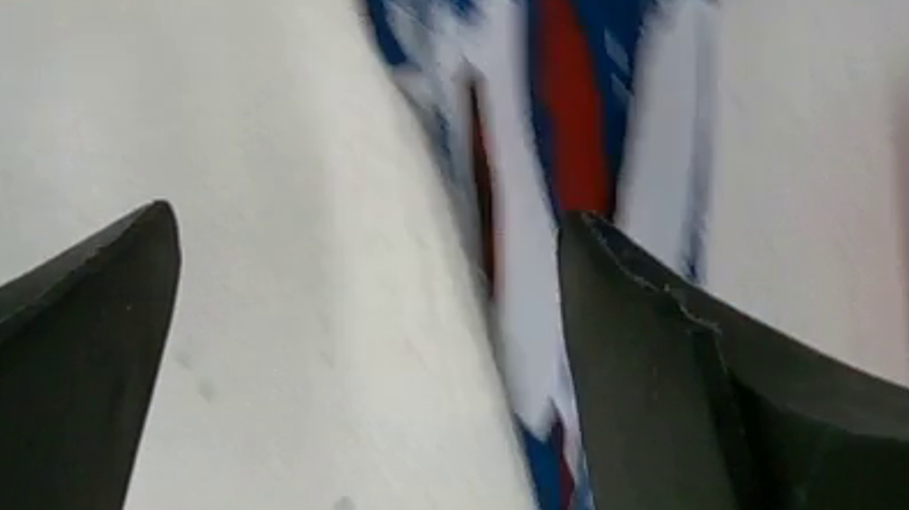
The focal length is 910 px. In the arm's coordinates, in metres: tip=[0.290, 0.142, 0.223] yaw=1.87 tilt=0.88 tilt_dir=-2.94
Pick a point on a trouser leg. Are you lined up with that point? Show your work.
Trouser leg: at (554, 3)
Where the gripper would land if lowered vertically: (321, 167)
Offset right in the image ≈ 0.093 m
Offset up in the image ≈ 0.068 m
Image right, in the arm's axes = (cos(yaw), sin(yaw)) = (cos(1.87), sin(1.87)) = (-0.295, 0.956)
Image up, in the arm's axes = (-sin(yaw), cos(yaw)) = (-0.956, -0.295)
Move = offset right × image right + offset up × image up = 0.093 × (-0.295, 0.956) + 0.068 × (-0.956, -0.295) = (-0.092, 0.069) m
New position = tip + move = (0.290, 0.142) + (-0.092, 0.069) = (0.198, 0.211) m
Length of the move = √((-0.092)² + 0.069²) = 0.115 m
Lined up (within 0.02 m)? 0.115 ≥ 0.02, so no
